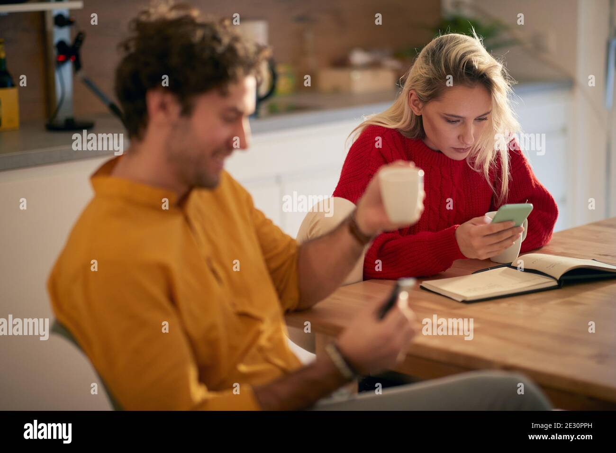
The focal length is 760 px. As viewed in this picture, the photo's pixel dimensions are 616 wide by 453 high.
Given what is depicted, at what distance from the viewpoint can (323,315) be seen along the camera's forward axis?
144 centimetres

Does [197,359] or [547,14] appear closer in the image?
[197,359]

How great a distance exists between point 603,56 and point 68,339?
11.5ft

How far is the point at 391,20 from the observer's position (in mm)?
4059

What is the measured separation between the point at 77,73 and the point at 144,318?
1.84m

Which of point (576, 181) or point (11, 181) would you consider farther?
point (576, 181)

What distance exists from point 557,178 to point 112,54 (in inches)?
89.1

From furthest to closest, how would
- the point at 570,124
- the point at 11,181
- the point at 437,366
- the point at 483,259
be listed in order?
1. the point at 570,124
2. the point at 11,181
3. the point at 483,259
4. the point at 437,366

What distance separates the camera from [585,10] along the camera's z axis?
3836 millimetres

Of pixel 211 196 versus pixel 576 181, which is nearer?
pixel 211 196

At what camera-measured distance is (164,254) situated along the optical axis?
1.11 meters

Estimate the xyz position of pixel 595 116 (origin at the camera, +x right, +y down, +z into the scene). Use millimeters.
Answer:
(1470, -564, 3912)

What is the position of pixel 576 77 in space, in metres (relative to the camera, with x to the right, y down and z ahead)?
(1.36, -0.76, 3.88)

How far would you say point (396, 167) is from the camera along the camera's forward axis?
1298 mm

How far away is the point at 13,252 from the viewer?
7.16 ft

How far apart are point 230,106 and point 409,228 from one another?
85 cm

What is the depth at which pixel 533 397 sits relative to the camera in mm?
1126

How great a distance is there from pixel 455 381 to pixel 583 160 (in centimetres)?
311

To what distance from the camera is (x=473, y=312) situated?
4.65ft

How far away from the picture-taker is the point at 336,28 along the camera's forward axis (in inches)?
152

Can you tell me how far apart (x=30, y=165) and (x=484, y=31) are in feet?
7.89

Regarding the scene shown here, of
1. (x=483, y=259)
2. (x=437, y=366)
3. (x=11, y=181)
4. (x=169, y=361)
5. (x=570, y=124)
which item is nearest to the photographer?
(x=169, y=361)

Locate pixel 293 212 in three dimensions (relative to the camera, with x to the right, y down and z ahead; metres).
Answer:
(-0.06, -0.05, 2.92)
